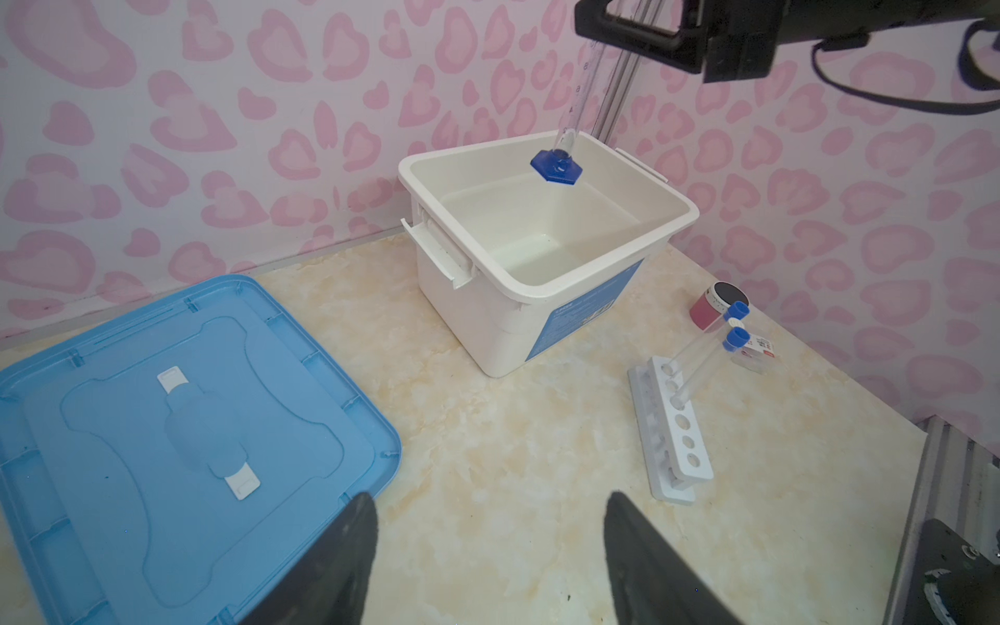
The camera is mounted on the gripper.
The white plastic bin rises 0.17 meters from the table.
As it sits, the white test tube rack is 0.05 meters tall.
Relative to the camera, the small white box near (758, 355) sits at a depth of 0.52 meters.
